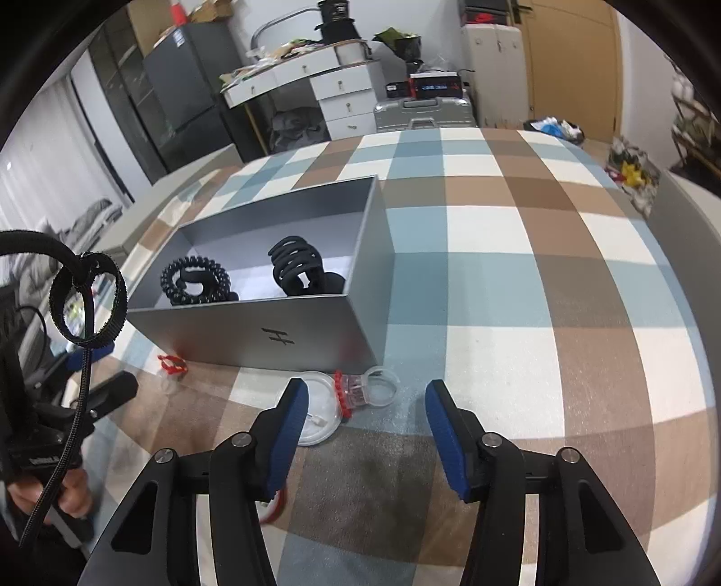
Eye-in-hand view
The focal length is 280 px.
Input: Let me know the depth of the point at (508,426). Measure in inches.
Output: The distance from the camera to the point at (508,426) is 4.3 inches.
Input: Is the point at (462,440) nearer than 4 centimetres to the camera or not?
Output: No.
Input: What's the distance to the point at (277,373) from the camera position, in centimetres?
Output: Along the camera's viewing axis, the point at (277,373) is 15.6 centimetres out.
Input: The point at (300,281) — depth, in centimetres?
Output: From where the picture was taken, the point at (300,281) is about 14.8 centimetres away.
